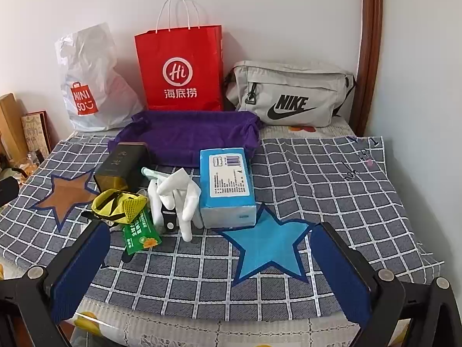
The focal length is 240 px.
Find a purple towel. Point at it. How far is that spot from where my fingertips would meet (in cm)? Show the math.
Where the fingertips would meet: pixel (212, 220), depth ≈ 12.9 cm
Purple towel: pixel (174, 136), depth ≈ 63.9 cm
Ahead = object depth - fingertip depth = 63.9 - 12.9 = 51.0 cm
Right of the fingertips ≈ -9.8 cm
Down from the fingertips ≈ -8.5 cm
Distance = sqrt(ahead^2 + right^2 + down^2) = sqrt(51.0^2 + (-9.8)^2 + (-8.5)^2) = 52.6 cm
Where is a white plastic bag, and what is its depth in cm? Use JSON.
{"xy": [99, 99], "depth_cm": 60.8}
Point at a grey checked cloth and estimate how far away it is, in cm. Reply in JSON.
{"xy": [335, 181], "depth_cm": 45.8}
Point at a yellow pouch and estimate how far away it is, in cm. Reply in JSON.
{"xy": [116, 205], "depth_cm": 38.7}
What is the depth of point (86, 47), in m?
0.53
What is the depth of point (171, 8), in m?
0.64
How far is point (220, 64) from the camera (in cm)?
64.7
